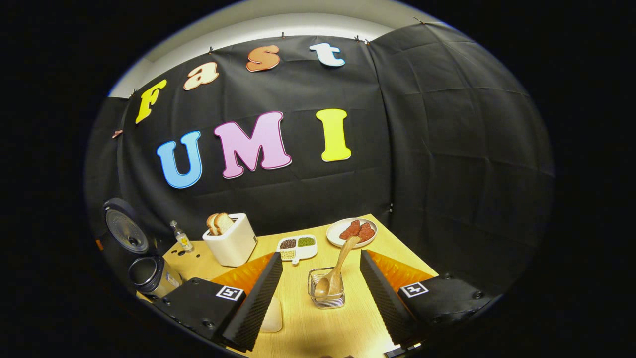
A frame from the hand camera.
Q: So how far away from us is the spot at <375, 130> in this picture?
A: Approximately 0.851 meters
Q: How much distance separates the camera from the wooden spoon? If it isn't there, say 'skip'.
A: Approximately 0.277 meters
